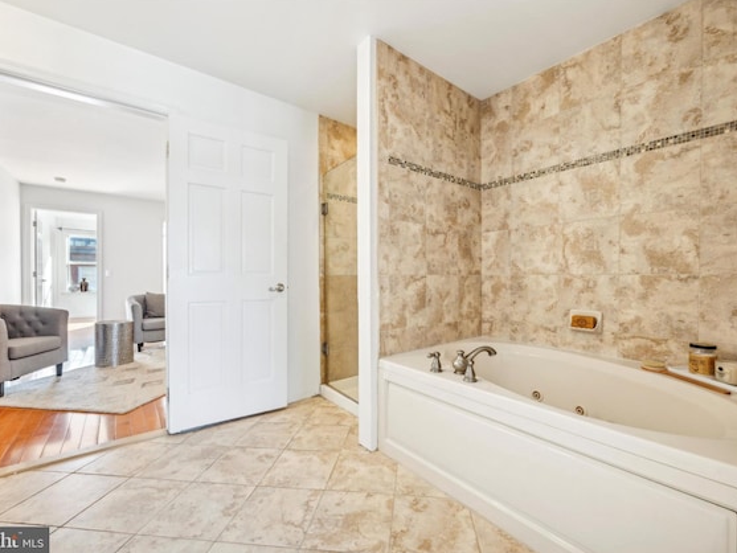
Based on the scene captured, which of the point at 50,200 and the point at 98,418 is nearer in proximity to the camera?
the point at 98,418

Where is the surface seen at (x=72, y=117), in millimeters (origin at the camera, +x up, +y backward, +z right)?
(1392, -2970, -2581)

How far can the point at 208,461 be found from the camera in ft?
6.03

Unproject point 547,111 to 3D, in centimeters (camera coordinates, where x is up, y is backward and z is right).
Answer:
(110, -214, 119)

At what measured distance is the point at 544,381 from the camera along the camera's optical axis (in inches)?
77.5

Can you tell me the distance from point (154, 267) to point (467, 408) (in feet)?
21.2

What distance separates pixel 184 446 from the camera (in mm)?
1996

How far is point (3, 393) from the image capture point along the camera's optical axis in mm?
2783

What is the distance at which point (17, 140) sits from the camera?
11.3ft

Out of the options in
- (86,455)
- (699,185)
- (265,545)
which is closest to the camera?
(265,545)

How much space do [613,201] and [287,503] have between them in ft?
7.56

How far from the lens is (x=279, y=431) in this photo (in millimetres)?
2173

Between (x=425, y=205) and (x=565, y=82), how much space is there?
3.84 feet

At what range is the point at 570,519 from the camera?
3.61ft

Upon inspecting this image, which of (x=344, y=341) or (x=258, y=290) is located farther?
(x=344, y=341)

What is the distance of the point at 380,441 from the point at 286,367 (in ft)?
3.30

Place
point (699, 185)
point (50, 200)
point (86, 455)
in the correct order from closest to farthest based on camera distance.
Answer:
point (699, 185) < point (86, 455) < point (50, 200)

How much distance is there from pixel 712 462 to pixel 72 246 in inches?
383

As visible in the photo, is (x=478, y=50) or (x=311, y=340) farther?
(x=311, y=340)

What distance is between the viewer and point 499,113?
242 cm

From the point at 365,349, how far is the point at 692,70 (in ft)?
7.25

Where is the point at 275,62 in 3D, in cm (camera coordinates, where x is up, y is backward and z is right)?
(139, -215, -60)

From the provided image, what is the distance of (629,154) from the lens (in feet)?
5.80
